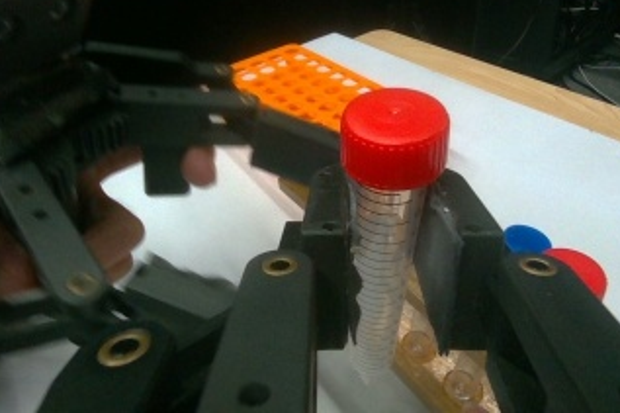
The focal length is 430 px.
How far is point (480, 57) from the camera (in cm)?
155.5
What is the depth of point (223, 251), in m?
0.32
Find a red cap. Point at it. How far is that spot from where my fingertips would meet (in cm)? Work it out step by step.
Where the fingertips would meet: pixel (375, 210), depth ≈ 11.2 cm
Red cap: pixel (396, 118), depth ≈ 7.1 cm
Ahead = object depth - fingertip depth = 7.1 - 11.2 = -4.1 cm
Right of the fingertips ≈ 0.0 cm
Down from the fingertips ≈ -1.8 cm
Straight-line distance = √(ahead² + right² + down²) = √((-4.1)² + 0.0² + (-1.8)²) = 4.5 cm
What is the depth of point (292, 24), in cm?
131.4
